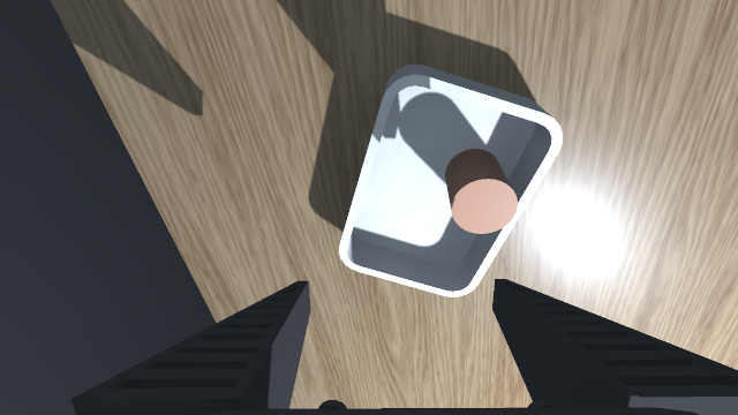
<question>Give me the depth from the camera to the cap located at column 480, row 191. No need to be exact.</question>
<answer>Roughly 14 cm.</answer>
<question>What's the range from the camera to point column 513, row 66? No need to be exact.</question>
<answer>14 cm.</answer>
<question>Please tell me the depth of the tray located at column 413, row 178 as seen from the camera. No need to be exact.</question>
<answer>Roughly 17 cm from the viewpoint.</answer>
